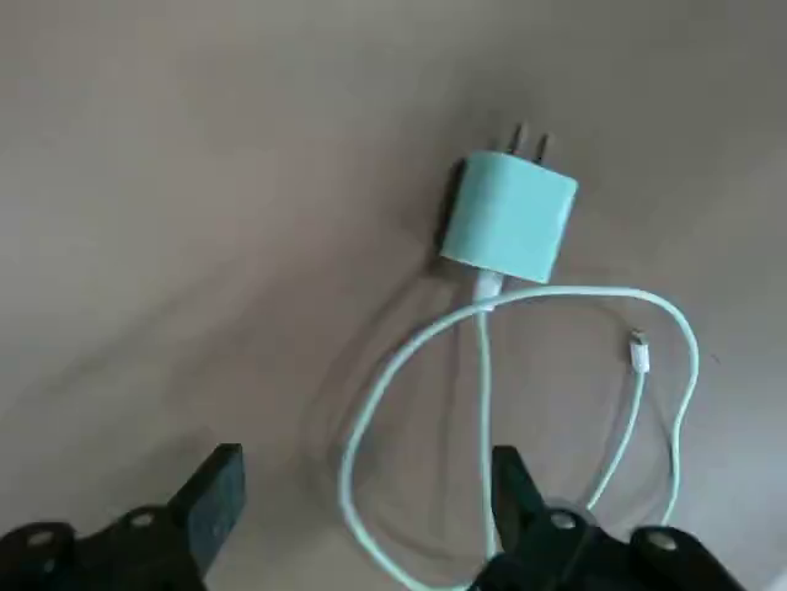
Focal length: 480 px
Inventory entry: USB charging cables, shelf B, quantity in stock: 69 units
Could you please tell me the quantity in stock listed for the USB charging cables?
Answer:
The listed quantity in stock is 69 units.
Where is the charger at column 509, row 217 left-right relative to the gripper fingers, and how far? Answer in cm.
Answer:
right: 5.0 cm
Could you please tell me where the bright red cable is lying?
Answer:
The cable is actually a pale whitish-blue rather than bright red, and it lies looped on the plain surface below the adapter.
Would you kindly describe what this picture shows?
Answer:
A pale power adapter with a looped charging cable lies on a plain greyish-brown surface, with the black jaws of a gripper visible at the bottom edge.
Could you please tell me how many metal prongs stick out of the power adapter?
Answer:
Two metal prongs stick out of the power adapter.
